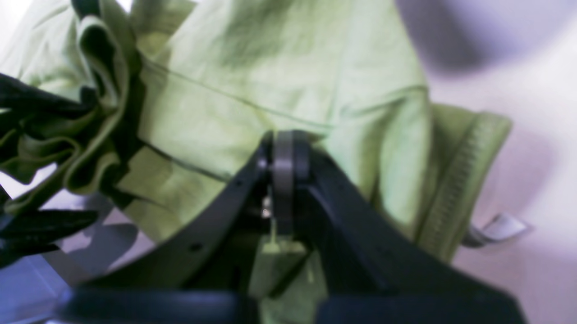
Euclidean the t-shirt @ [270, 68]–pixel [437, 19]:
3.0in
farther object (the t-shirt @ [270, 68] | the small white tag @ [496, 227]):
the t-shirt
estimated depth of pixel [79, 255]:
7.8in
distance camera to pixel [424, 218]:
3.7in
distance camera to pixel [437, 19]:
4.0in
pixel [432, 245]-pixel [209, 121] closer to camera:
pixel [432, 245]
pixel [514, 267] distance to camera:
3.7in
